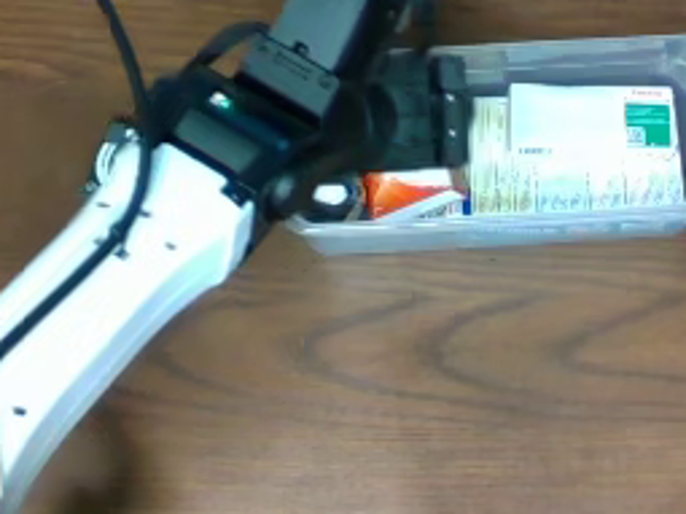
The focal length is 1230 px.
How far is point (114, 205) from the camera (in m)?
0.513
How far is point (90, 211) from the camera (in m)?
0.509
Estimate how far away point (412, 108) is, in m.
0.704
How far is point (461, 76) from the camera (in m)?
0.719
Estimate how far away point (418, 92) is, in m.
0.702
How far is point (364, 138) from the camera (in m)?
0.671
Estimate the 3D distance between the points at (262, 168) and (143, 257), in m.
0.070
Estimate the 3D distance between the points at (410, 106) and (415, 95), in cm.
0.7
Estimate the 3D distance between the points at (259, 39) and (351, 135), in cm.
8.5
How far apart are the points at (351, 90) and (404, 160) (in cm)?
6.6
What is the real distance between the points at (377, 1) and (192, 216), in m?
0.154
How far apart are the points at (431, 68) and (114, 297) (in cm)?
27.3
